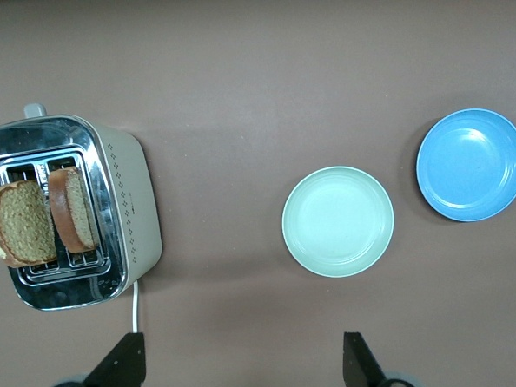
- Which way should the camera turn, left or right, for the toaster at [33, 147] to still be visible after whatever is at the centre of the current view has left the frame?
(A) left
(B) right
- A
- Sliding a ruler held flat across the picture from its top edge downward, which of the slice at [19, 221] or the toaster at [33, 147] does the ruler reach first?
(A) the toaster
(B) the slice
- A
